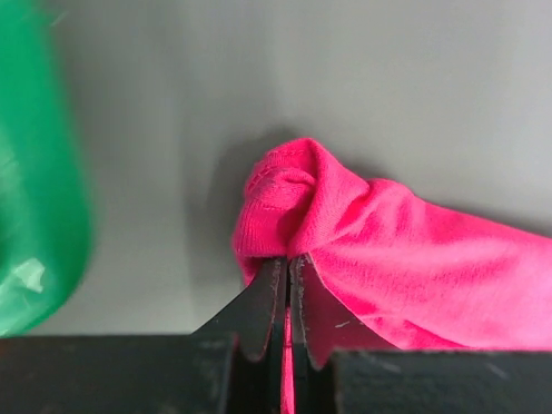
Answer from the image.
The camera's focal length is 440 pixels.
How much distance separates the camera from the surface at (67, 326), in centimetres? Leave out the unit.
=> 13.6
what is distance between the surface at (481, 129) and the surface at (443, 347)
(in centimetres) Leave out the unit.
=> 8.9
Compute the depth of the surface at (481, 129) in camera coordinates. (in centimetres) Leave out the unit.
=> 15.9
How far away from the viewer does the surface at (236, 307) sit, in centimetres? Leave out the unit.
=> 9.7
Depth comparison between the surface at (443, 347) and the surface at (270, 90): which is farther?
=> surface at (443, 347)
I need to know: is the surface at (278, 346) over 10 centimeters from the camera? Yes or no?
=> No.
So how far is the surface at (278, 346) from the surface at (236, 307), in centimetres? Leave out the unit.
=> 2.1
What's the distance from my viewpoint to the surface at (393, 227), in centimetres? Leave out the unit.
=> 15.2
